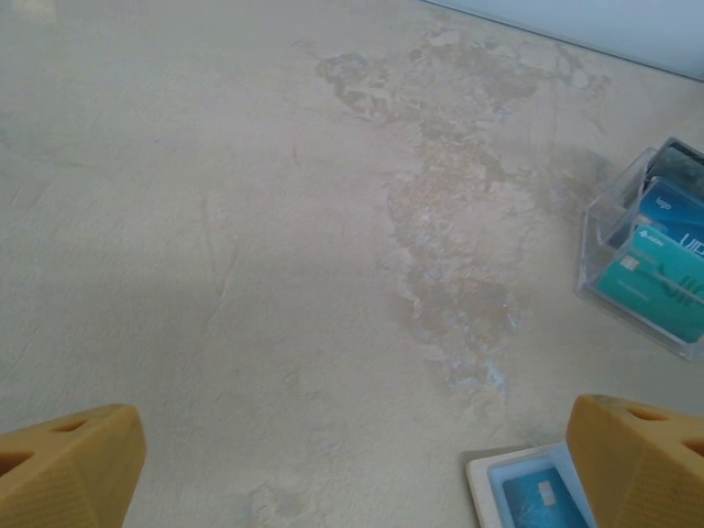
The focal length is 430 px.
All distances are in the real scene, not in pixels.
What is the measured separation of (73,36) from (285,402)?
0.908 ft

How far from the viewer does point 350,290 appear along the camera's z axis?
0.26 meters

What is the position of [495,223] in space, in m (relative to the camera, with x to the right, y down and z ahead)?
(0.113, -0.028, 0.326)

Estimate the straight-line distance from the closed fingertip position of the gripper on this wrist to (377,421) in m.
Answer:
0.14

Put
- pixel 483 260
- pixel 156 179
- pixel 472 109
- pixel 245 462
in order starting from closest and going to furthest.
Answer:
pixel 245 462, pixel 156 179, pixel 483 260, pixel 472 109

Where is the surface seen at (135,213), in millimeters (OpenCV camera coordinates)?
(-117, -26, 236)

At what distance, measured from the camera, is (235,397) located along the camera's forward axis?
206mm

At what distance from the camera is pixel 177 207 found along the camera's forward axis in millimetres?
246

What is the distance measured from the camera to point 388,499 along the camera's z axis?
20.6 cm

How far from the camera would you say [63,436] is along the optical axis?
7.6cm

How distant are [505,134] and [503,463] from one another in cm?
28.1

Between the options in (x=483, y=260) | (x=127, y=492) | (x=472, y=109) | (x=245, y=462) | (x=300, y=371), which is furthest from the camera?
(x=472, y=109)

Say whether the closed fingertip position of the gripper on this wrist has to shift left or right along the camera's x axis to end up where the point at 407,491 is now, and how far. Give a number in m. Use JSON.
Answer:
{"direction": "right", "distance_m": 0.029}

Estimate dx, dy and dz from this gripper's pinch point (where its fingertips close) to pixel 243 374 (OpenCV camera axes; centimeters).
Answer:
(-5.2, 2.2, 11.9)

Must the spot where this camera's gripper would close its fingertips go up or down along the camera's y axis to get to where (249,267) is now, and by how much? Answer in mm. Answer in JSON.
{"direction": "up", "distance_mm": 31}

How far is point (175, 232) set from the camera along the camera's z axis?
9.38 inches

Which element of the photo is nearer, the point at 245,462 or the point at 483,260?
the point at 245,462

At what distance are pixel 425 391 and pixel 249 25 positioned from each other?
1.023ft

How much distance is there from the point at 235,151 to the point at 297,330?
12.8cm

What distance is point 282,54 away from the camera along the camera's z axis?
34.3 centimetres

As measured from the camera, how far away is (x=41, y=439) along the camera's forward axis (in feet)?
0.24

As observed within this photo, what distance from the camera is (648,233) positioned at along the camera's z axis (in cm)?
30.1

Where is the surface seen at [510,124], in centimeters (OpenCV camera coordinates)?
(15.3, -12.8, 39.9)

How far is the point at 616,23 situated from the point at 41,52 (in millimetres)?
698

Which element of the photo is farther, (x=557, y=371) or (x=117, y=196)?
(x=557, y=371)

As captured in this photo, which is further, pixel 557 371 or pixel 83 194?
pixel 557 371

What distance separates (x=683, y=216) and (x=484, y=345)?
189mm
